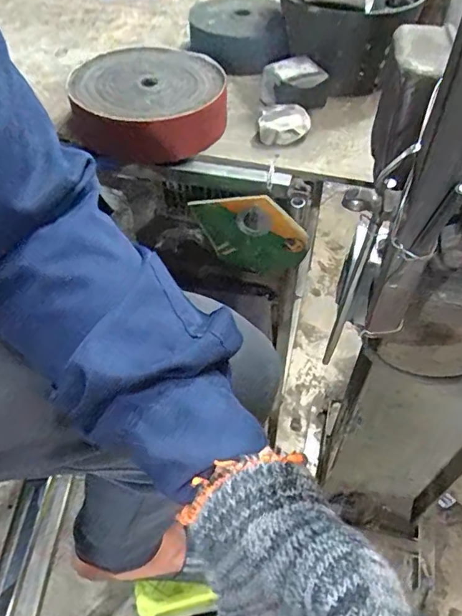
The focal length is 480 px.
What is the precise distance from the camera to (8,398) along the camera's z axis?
1.177 feet

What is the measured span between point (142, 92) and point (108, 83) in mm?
47

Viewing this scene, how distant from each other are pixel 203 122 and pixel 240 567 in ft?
1.372

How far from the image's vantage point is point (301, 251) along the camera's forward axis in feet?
1.789

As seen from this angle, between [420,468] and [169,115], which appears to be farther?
[420,468]

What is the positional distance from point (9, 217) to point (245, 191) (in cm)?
29.3

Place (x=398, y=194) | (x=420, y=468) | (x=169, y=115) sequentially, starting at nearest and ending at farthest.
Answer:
(x=398, y=194) < (x=169, y=115) < (x=420, y=468)

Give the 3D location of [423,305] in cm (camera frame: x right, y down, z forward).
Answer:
(16.7, -0.2, 41.4)

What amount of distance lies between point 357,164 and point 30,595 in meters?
0.767

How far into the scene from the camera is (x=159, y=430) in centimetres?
26.3

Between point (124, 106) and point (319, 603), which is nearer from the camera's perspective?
point (319, 603)

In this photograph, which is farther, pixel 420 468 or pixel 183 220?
pixel 420 468

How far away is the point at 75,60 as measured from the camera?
0.697 metres

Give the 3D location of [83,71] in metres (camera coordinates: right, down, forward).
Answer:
(-0.165, -0.264, 0.554)

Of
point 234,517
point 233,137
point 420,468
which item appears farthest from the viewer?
point 420,468

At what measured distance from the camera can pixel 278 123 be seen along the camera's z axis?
1.734 ft

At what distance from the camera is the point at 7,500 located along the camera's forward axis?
99.1cm

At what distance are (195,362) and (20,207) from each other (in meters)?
0.128

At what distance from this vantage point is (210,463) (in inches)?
10.04

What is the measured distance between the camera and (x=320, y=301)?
135.9cm

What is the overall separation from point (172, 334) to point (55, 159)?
0.409ft

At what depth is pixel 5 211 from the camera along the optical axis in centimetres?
26.8

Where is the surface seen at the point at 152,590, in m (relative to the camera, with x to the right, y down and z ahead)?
(-0.108, 0.391, 0.674)
